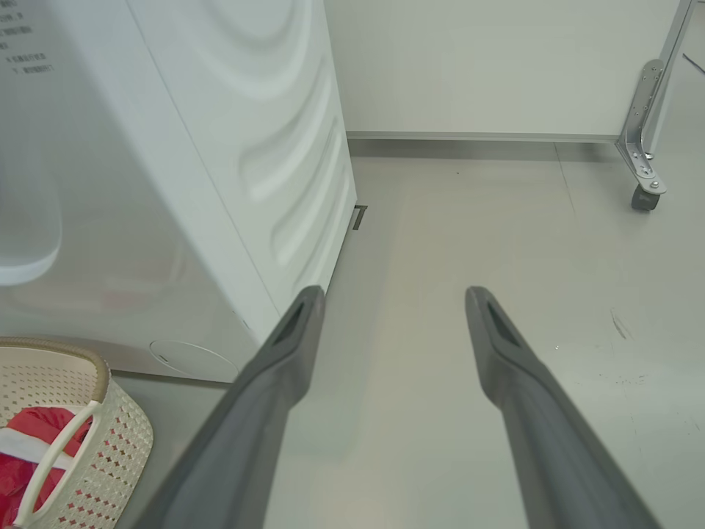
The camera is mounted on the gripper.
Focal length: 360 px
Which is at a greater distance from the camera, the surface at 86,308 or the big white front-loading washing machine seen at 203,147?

The surface at 86,308.

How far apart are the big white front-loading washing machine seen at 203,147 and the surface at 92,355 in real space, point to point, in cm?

26.8cm.

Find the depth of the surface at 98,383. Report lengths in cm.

37.5cm.

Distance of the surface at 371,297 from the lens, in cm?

60.7cm.

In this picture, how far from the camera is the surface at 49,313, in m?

0.420m.

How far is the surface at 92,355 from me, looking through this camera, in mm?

397mm.

